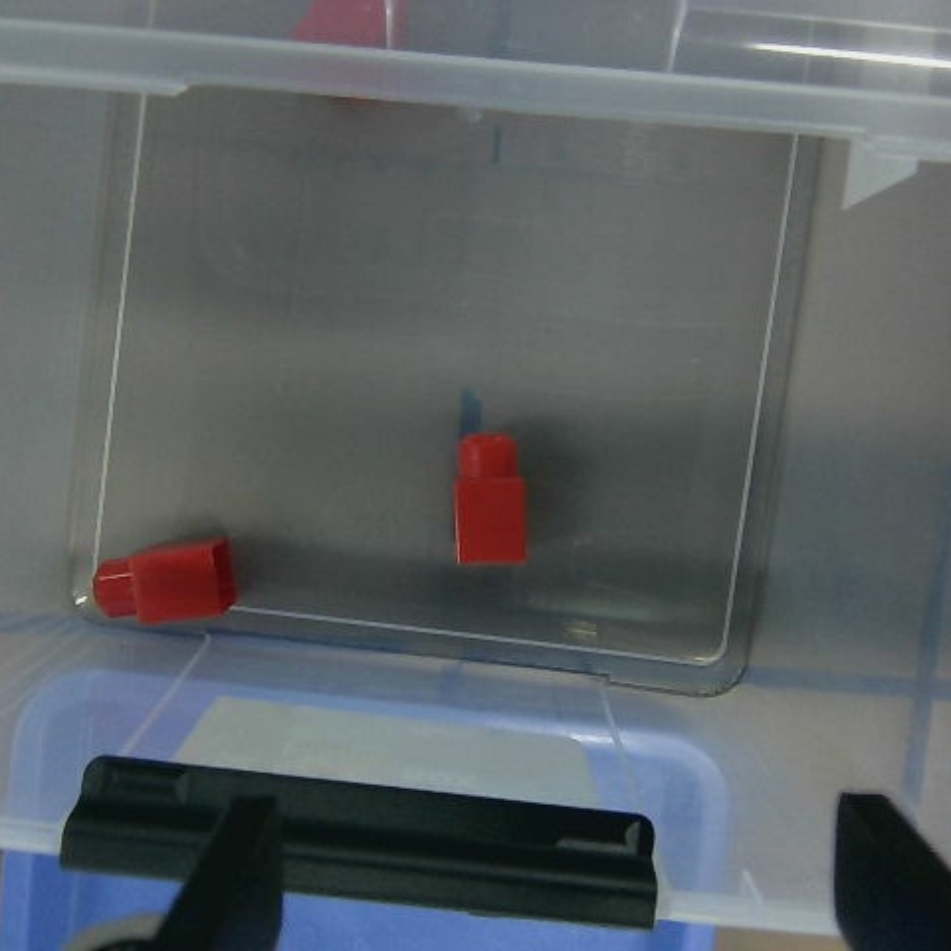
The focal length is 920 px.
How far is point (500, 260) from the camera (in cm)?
41.1
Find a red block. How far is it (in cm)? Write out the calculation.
Location: (165, 583)
Opposite edges: (96, 594), (233, 574)
Size in the image = √((233 - 96)² + (594 - 574)²) = 138 px
Actual size ≈ 5.7 cm
Depth = focal length · actual size / size in the image = 920 · 5.7 / 138 = 38.0 cm
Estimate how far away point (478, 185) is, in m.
0.408
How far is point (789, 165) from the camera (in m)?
0.413
